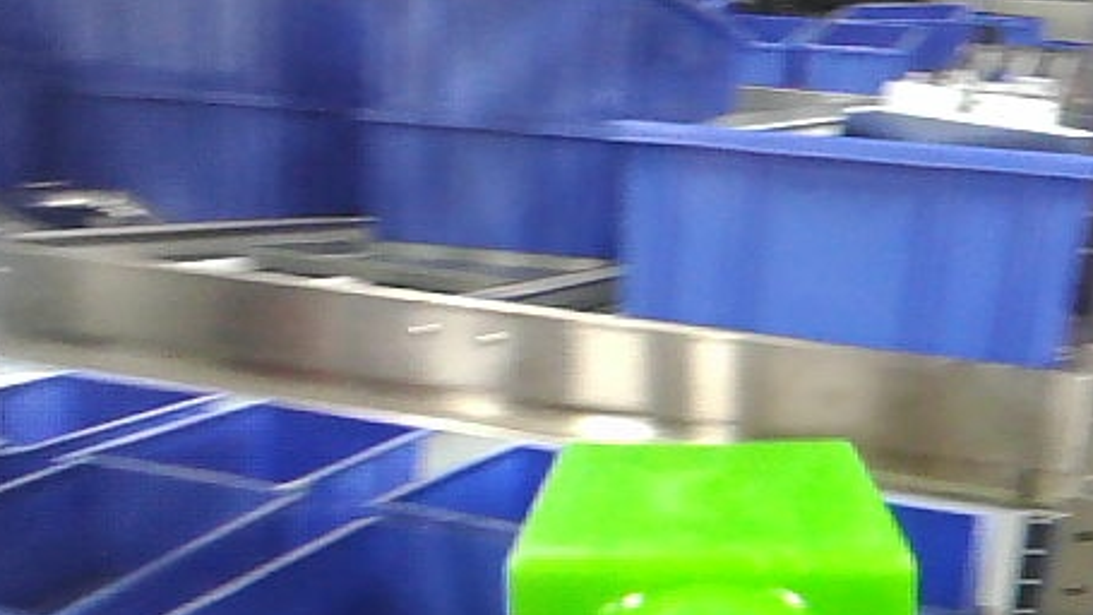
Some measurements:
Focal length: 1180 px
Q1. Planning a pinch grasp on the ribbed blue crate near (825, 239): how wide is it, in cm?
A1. 15.0 cm

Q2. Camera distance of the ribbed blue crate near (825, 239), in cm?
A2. 87.4 cm

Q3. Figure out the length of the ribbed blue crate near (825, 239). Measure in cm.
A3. 33.0 cm

